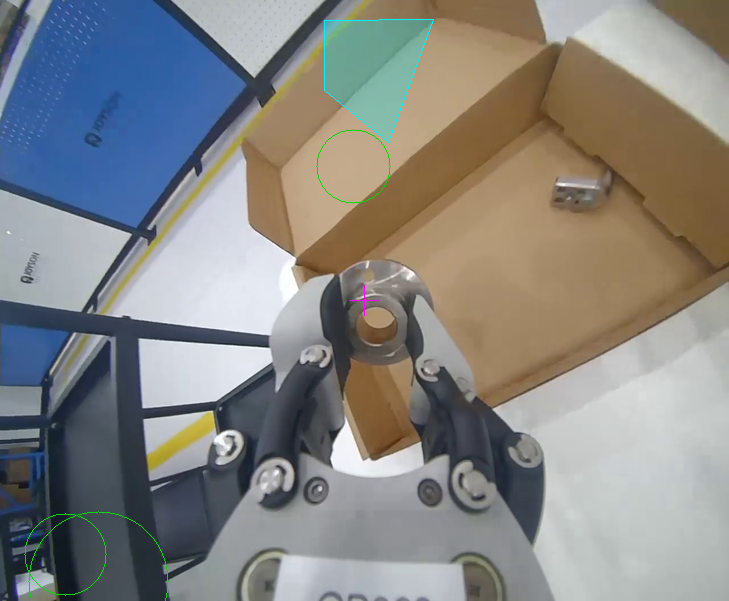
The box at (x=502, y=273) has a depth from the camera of 24.5 centimeters.
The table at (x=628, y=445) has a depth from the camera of 18.1 centimeters.
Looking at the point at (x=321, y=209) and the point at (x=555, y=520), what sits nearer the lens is the point at (x=555, y=520).
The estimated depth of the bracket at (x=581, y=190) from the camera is 21.9 centimeters.
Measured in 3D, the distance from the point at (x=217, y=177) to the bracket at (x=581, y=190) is 167.9 centimeters.
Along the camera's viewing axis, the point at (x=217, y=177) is 145.8 centimeters out.
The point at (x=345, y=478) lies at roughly 6.3 centimeters from the camera.
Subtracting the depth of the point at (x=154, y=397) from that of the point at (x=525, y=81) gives -114.8 centimeters.
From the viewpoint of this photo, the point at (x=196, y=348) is 124.5 centimeters away.
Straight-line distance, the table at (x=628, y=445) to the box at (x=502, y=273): 15.9 centimeters.
